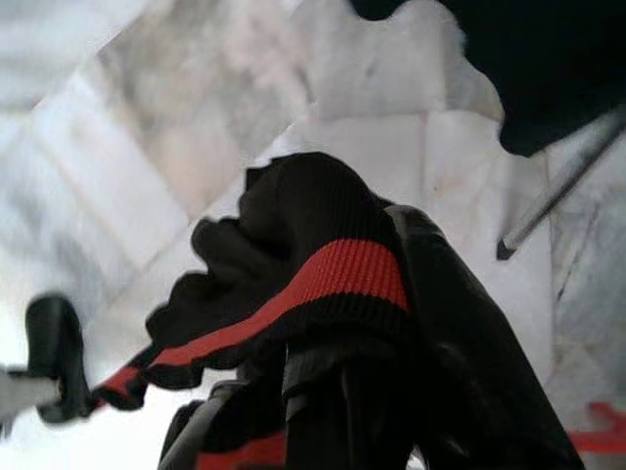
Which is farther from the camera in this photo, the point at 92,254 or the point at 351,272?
the point at 92,254

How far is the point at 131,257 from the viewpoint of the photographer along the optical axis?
620 mm

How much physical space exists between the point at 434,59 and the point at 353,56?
0.148 metres

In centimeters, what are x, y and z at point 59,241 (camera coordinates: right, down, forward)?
(-39.7, 1.4, 60.8)

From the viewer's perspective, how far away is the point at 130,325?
61.3 cm

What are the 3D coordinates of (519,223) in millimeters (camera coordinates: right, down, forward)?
(337, -14, 654)

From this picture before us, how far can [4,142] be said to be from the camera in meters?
0.610

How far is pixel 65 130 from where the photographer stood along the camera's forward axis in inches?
24.46

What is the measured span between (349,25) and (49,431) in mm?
807

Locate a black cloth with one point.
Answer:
[294, 254]

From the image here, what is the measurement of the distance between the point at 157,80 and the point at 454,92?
0.509 metres

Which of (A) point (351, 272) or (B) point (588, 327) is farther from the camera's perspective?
(B) point (588, 327)

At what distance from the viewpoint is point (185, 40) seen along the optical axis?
0.652 m

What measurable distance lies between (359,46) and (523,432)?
0.718 m

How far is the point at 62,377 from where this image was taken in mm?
566

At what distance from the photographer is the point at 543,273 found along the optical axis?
0.711m

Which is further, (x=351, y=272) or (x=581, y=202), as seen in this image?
(x=581, y=202)

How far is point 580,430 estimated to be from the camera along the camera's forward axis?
27.62 inches
